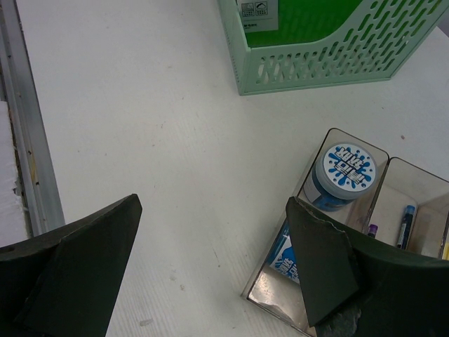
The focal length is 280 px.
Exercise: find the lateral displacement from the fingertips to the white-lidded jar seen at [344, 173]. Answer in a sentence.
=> It's 13.7 cm right.
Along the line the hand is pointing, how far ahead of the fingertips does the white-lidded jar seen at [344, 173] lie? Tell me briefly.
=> 10.8 cm.
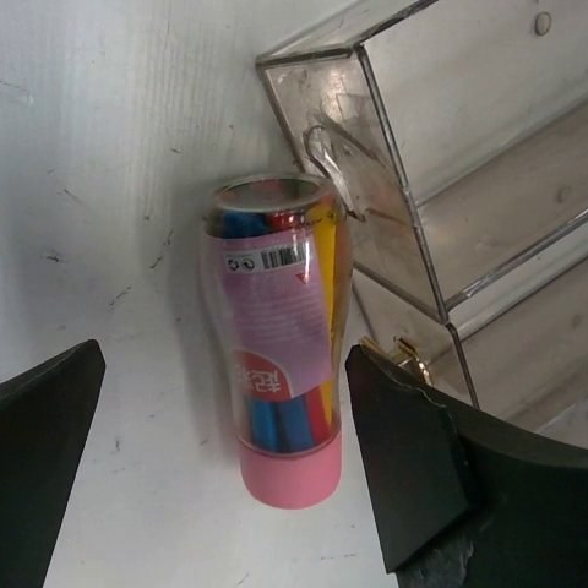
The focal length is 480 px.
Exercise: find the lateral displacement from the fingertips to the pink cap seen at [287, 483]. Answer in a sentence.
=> It's 2.2 cm right.
